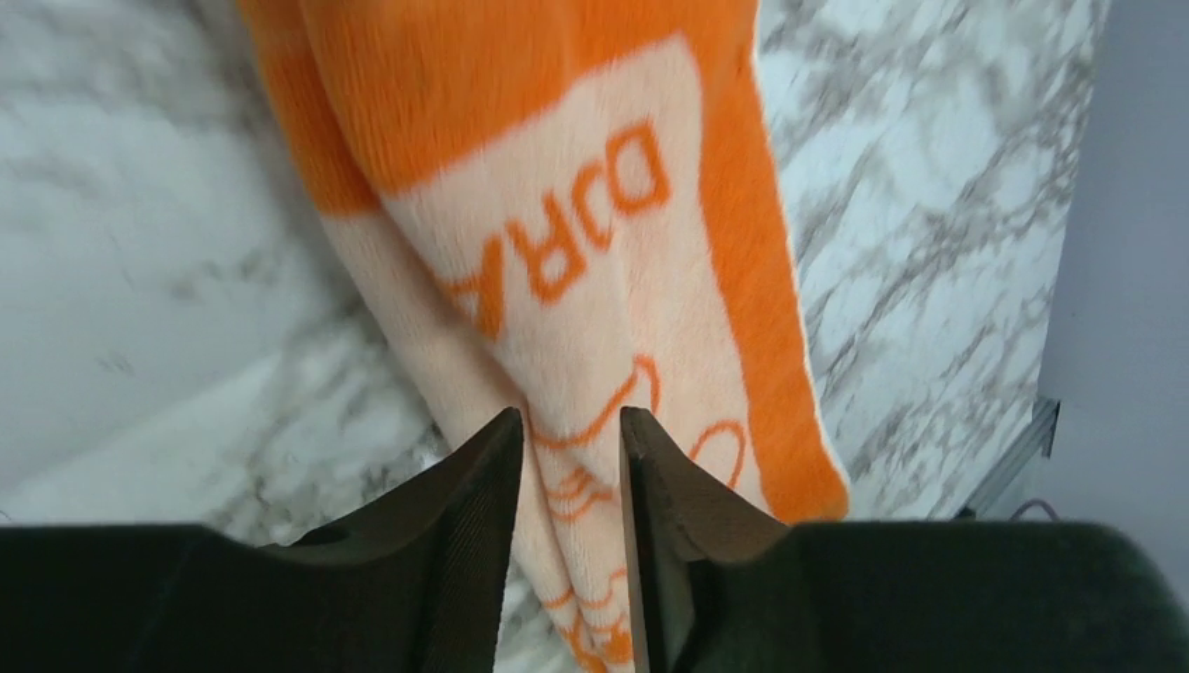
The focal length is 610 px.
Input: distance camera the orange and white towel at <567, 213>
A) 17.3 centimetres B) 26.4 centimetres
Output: A
